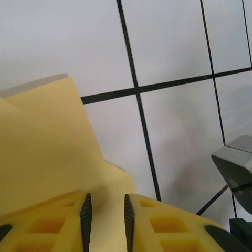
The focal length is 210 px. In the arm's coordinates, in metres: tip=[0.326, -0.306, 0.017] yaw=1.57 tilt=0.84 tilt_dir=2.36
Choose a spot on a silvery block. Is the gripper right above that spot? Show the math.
Silvery block: pixel (247, 168)
Where the gripper would land: (96, 198)
Error right in the picture ~ 0.049 m
Error up in the picture ~ 0.015 m
Picture right, in the arm's axes = (cos(yaw), sin(yaw)) = (cos(1.57), sin(1.57)) = (0.001, 1.000)
Picture up, in the arm's axes = (-sin(yaw), cos(yaw)) = (-1.000, 0.001)
Move = error right * picture right + error up * picture up = 0.049 * (0.001, 1.000) + 0.015 * (-1.000, 0.001) = (-0.015, 0.049) m
New position = tip + move = (0.326, -0.306) + (-0.015, 0.049) = (0.311, -0.257) m
Distance to move = sqrt((-0.015)**2 + 0.049**2) = 0.051 m
Lined up (within 0.02 m)? 0.051 >= 0.02, so no
